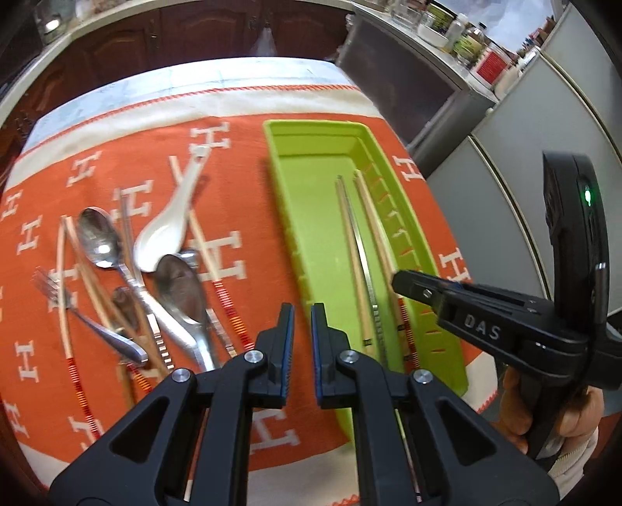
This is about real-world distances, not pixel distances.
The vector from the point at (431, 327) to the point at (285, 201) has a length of 7 inches.
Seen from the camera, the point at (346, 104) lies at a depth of 13 inches.
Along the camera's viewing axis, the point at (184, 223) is 7 inches out.
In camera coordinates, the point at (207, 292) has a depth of 7 inches.
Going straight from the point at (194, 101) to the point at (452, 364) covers 17 inches.
